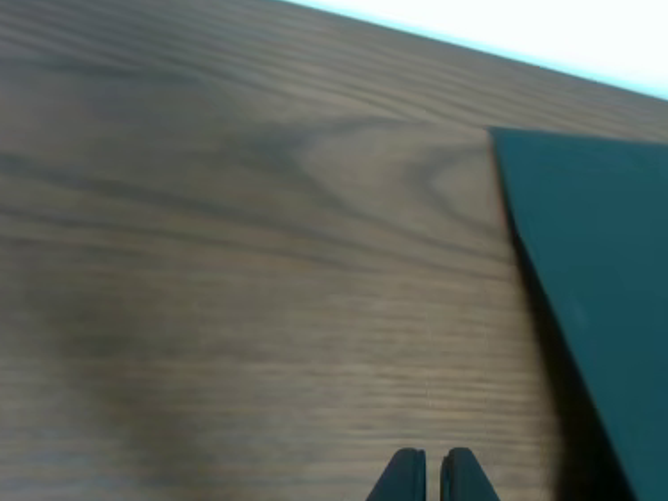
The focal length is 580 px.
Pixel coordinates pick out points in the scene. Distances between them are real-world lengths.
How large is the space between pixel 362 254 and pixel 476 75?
0.156 metres

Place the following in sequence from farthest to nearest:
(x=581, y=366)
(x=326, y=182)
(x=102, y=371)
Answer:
1. (x=326, y=182)
2. (x=581, y=366)
3. (x=102, y=371)

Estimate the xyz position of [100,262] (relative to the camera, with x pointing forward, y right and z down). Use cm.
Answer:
(28.7, -10.5, 0.6)

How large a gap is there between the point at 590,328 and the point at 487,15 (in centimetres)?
23.0

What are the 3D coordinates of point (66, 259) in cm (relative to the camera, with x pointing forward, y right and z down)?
(28.3, -11.8, 0.4)

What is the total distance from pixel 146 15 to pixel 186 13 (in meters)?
0.020

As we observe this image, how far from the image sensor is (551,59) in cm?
42.9

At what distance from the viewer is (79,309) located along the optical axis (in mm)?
278

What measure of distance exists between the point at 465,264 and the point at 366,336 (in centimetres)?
7.7

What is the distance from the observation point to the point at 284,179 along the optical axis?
32.3 centimetres

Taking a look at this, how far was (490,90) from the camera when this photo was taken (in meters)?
0.383

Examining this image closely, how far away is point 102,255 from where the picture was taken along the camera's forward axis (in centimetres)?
28.8

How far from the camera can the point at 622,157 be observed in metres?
0.399

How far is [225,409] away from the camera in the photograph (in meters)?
0.280

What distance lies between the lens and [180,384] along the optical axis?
0.279 metres

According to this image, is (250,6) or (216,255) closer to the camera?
(216,255)

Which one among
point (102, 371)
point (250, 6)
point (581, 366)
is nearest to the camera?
point (102, 371)

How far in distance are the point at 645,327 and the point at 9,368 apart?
1.069 ft

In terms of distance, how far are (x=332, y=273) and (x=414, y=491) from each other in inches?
9.49

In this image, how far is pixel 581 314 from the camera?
319 mm

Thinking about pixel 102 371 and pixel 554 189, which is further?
pixel 554 189

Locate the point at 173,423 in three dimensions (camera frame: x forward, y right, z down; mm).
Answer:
(273, -71, 78)

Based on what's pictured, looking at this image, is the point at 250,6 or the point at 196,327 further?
the point at 250,6
